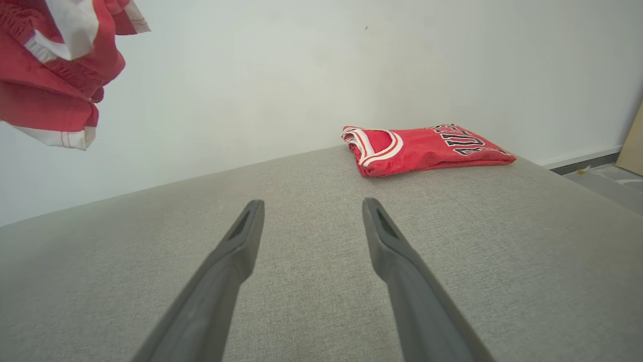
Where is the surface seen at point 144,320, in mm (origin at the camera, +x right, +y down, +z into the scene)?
(-153, 104, 201)

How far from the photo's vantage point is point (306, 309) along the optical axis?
19.2cm

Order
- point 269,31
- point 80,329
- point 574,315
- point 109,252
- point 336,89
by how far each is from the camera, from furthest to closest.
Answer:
point 336,89, point 269,31, point 109,252, point 80,329, point 574,315

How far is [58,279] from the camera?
254mm

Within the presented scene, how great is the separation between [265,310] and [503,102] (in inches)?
31.71

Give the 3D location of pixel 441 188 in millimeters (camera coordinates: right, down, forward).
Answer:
(141, -12, 291)

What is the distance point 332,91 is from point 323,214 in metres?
0.419

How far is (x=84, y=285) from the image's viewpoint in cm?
24.1

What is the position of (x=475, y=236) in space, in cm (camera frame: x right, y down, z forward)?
(14.2, 3.5, 22.5)

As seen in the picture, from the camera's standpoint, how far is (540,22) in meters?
0.582

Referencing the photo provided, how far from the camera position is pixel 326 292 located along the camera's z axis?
7.92 inches

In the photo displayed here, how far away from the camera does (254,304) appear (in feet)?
0.661

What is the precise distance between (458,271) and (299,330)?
0.136m

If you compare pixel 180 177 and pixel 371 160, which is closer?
pixel 371 160

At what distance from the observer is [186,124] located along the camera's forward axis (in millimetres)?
577

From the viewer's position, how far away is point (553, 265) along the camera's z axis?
0.190 m

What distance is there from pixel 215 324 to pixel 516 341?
0.619 feet

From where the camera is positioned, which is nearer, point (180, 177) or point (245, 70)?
point (245, 70)

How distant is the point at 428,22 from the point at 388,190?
49.4 cm

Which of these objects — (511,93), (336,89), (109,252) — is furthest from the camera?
(511,93)

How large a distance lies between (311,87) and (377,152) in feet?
1.072

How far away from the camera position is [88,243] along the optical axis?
0.305 meters

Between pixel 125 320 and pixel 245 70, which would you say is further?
pixel 245 70
